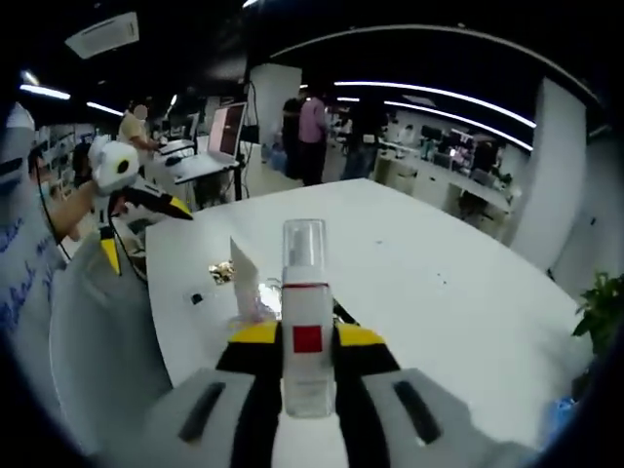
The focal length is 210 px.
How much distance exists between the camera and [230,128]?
71.0cm

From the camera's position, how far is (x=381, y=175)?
2989 mm

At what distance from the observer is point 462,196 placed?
2417mm

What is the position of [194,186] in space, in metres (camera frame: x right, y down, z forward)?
(-1.176, -0.473, 1.809)

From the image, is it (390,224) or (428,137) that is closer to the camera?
(390,224)

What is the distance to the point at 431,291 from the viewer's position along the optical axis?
41.2 cm

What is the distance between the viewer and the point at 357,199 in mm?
862

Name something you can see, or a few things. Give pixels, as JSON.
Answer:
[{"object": "clear-capped bottle", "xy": [306, 322]}]

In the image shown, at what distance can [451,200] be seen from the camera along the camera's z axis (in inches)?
81.83

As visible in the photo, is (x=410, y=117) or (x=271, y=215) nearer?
(x=271, y=215)

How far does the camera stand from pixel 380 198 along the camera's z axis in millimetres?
918

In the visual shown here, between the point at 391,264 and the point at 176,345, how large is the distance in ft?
1.648

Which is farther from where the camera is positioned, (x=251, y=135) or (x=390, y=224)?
(x=251, y=135)

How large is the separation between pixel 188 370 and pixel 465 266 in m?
0.728

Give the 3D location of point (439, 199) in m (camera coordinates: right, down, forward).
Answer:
(1.414, -0.374, 1.921)

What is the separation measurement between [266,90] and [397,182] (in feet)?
10.998

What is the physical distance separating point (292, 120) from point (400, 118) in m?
2.992

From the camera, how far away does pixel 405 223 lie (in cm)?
70.4
